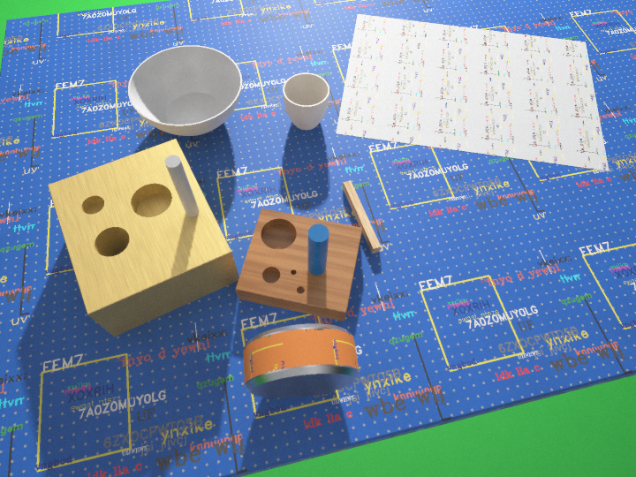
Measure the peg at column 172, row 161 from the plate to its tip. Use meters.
About 0.068 metres.
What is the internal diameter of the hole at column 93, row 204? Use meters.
About 0.019 metres.
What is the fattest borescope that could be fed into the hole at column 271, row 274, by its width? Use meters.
About 0.016 metres.
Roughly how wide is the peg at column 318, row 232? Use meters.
About 0.016 metres.
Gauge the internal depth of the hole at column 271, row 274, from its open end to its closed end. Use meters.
About 0.009 metres.
